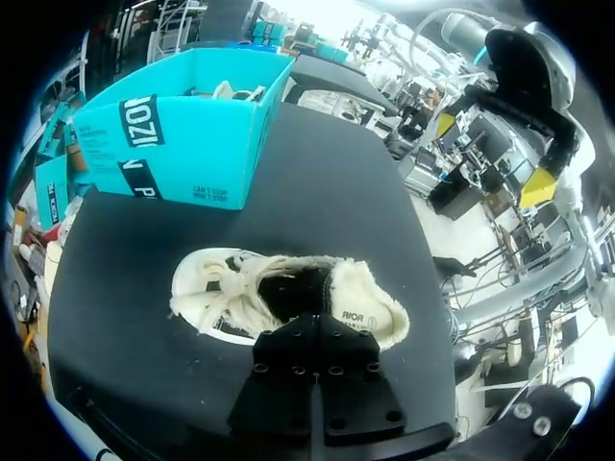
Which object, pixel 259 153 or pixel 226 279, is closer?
pixel 226 279

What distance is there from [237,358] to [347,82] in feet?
4.723

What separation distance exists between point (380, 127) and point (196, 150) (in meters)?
2.962

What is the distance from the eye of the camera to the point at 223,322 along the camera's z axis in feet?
0.476

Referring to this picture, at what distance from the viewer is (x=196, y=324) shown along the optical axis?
0.150m

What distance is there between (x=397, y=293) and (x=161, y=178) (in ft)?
1.232

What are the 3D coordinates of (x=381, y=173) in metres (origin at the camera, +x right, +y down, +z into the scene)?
(0.168, -0.158, 0.465)

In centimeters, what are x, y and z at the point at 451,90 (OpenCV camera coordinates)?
(109.2, -116.9, 100.9)

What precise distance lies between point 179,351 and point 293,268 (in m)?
0.160

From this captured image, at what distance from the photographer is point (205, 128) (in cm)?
15.4

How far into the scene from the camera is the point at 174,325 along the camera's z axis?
16.8 centimetres

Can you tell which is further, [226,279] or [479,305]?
[479,305]

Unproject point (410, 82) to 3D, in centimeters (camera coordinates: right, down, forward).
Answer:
(149.8, -240.8, 218.3)

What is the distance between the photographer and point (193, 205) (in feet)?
0.816

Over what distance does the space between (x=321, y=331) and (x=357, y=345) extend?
0.75 inches

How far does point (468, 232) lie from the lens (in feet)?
6.699

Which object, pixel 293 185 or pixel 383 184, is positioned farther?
pixel 383 184

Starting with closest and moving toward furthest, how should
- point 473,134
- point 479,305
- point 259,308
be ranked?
point 259,308
point 479,305
point 473,134

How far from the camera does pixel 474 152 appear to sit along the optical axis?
4.848 ft

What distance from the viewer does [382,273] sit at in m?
0.302

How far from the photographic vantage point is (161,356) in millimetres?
143

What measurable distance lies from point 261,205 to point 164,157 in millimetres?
156

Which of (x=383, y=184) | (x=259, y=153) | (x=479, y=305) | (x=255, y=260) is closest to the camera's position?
(x=255, y=260)
